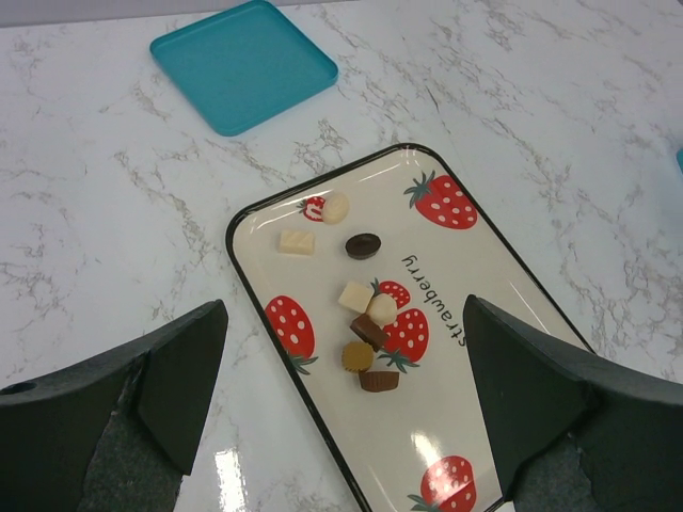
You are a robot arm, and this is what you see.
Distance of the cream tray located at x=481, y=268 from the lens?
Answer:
Approximately 0.448 meters.
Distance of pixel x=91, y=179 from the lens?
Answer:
Approximately 0.450 meters.
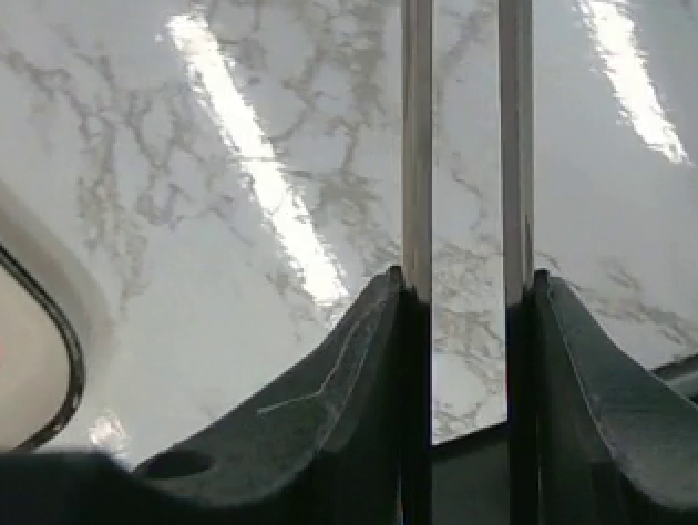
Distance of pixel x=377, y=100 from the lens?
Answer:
Approximately 0.314 meters.
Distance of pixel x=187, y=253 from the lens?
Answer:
Approximately 0.350 meters.
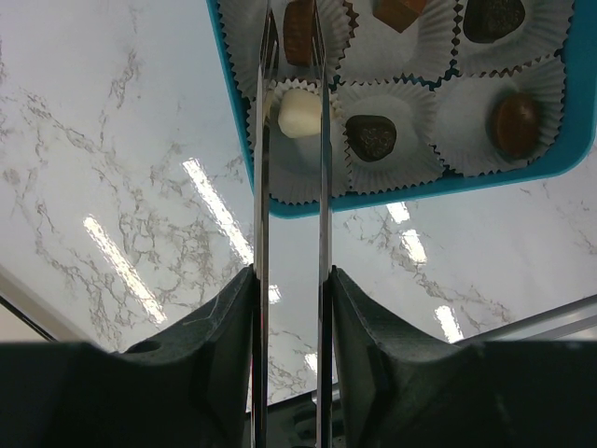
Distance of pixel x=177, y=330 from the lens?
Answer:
Approximately 0.084 meters.
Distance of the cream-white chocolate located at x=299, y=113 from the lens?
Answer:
Approximately 0.218 meters.
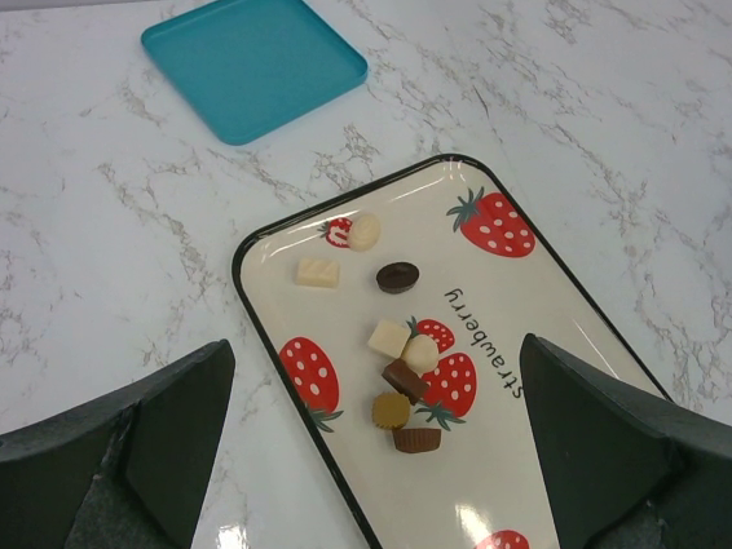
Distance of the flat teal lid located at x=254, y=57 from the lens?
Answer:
Approximately 0.557 meters.
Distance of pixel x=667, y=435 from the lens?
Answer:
Approximately 0.075 meters.
